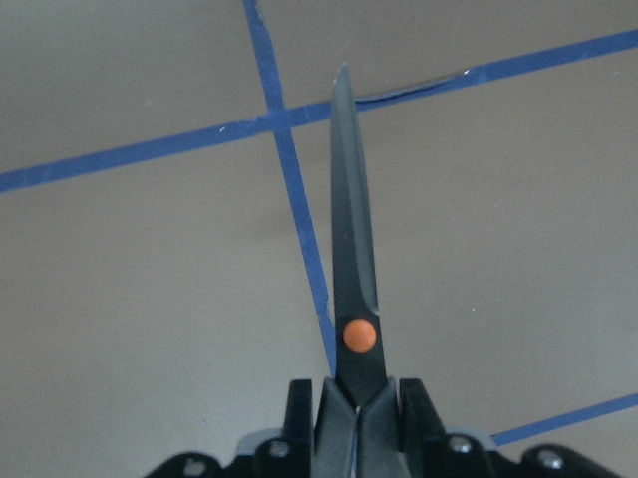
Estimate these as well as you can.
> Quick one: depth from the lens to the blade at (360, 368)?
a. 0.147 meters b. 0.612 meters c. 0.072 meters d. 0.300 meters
a. 0.147 meters
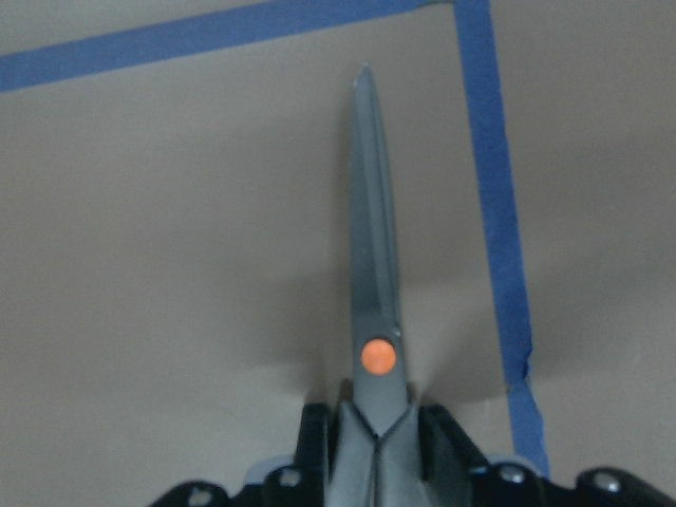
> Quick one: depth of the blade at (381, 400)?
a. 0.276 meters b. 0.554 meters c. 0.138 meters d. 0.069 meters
c. 0.138 meters
